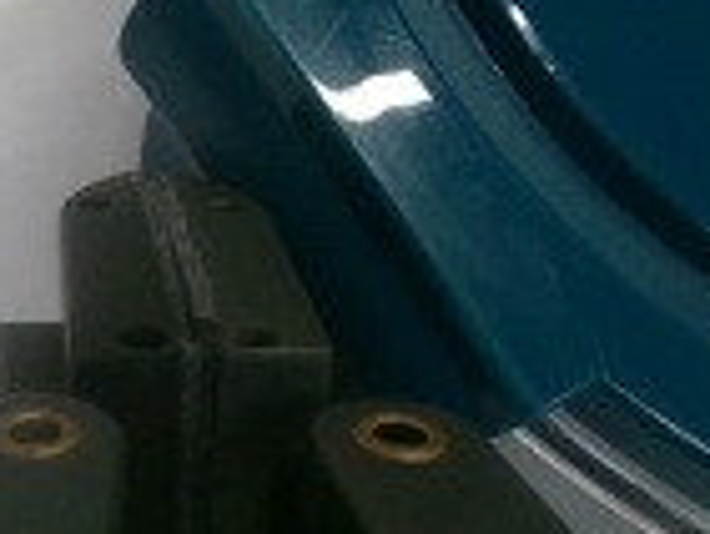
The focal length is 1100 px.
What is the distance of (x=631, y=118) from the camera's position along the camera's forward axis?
11.3cm

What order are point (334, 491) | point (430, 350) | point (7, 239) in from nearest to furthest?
1. point (334, 491)
2. point (430, 350)
3. point (7, 239)

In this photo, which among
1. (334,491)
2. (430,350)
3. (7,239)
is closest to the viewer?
(334,491)

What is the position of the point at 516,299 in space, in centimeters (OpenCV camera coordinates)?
(1.3, 0.3, 10.0)

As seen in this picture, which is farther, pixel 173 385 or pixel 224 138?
pixel 224 138

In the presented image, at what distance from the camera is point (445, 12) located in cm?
11.5

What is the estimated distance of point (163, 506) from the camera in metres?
0.085

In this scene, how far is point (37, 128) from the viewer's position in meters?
0.158

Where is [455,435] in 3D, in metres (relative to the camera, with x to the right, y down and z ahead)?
(0.007, 0.012, 0.084)

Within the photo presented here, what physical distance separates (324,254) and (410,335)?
0.036 ft

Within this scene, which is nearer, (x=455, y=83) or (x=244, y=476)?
(x=244, y=476)

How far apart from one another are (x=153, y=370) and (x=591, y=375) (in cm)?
3.8

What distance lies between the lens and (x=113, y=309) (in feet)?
0.296

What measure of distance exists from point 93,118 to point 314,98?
72mm

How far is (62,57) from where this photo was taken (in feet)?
0.544

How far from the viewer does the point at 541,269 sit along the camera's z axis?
103 mm

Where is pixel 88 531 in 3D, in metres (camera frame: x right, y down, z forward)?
(-0.017, 0.017, 0.067)

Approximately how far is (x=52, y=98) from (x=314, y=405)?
0.304 ft

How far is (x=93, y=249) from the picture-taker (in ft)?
0.329

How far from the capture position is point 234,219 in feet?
0.355

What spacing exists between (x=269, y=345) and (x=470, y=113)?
3.3 centimetres

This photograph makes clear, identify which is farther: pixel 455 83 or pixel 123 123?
pixel 123 123
